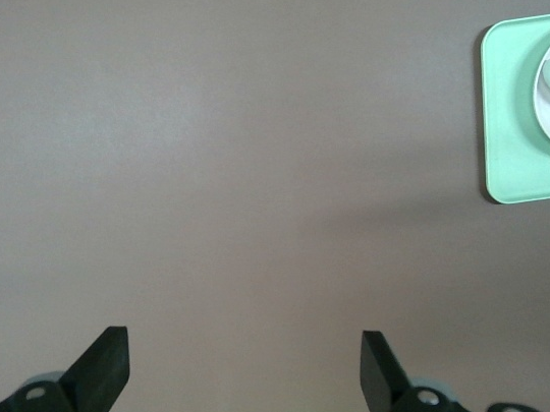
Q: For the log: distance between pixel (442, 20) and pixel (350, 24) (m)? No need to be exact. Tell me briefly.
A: As the crow flies, pixel (442, 20) to pixel (350, 24) is 0.13 m.
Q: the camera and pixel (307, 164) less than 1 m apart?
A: Yes
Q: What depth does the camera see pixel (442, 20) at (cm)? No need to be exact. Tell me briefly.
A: In this image, the depth of pixel (442, 20) is roughly 56 cm.
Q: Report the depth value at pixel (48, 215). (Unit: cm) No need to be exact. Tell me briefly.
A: In camera coordinates, pixel (48, 215) has a depth of 60 cm.
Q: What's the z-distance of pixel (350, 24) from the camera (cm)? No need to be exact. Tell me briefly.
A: Pixel (350, 24) appears at a camera distance of 56 cm.
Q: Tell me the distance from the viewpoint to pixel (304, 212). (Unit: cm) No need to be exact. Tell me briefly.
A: Looking through the camera, pixel (304, 212) is about 61 cm away.
